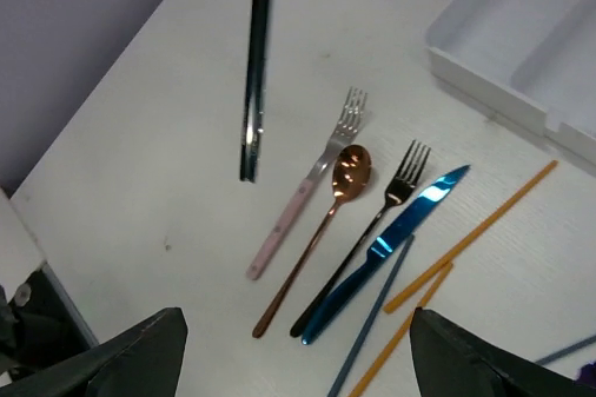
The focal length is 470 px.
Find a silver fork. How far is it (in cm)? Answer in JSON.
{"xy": [350, 119], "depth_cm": 46.5}
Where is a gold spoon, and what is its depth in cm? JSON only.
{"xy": [352, 169], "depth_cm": 42.7}
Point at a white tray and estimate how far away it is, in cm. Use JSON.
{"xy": [567, 53], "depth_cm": 39.2}
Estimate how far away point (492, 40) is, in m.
0.423
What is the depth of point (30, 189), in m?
0.653
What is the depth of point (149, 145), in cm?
57.7
